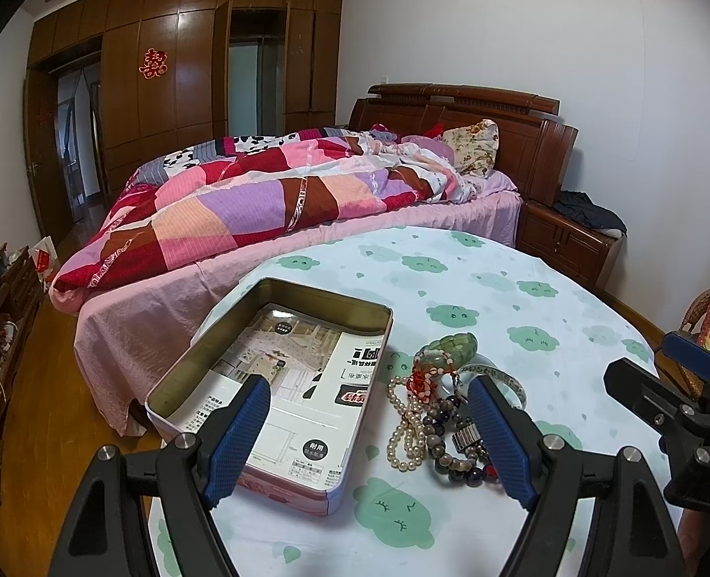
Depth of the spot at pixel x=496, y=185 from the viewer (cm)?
140.9 cm from the camera.

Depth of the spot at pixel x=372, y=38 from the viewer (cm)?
228.2 cm from the camera.

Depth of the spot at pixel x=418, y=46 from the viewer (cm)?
190.4 cm from the camera.

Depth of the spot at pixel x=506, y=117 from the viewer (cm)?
142.2 cm from the camera.

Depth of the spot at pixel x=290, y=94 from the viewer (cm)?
270.7 cm from the camera.

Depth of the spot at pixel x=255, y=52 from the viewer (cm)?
284.9 cm from the camera.

